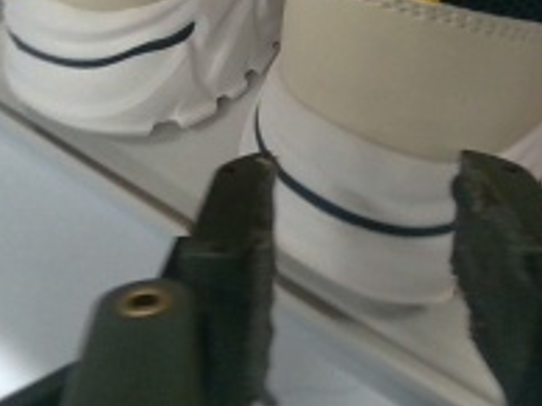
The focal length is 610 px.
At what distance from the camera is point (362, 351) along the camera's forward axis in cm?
14.7

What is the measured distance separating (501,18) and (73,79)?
11.7 centimetres

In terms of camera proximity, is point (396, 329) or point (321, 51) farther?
point (396, 329)

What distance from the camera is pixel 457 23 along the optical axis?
0.105 m

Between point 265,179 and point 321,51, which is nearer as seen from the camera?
point 265,179

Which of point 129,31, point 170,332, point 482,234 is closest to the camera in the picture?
point 170,332

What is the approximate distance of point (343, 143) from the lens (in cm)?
13.1

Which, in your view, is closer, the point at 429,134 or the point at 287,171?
the point at 429,134

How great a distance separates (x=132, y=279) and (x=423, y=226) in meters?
0.081

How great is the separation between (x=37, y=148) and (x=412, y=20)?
135 mm

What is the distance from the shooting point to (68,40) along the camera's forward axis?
0.166 metres

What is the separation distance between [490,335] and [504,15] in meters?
0.056

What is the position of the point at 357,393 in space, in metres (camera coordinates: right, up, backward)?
(0.020, -0.044, -0.143)

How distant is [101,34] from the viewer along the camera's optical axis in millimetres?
164

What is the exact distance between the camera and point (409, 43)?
110 mm

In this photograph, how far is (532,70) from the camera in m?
0.111

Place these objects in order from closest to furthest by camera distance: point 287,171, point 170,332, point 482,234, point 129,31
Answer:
point 170,332 → point 482,234 → point 287,171 → point 129,31

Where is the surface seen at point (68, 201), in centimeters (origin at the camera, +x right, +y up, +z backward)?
(-6.0, 0.1, -18.5)

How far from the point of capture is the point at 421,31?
0.108 metres

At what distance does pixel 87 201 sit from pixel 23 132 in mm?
32

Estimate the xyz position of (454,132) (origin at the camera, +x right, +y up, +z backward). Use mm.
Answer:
(37, 14, -118)

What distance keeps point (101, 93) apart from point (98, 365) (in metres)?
0.123

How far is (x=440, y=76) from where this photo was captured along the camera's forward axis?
11.3cm
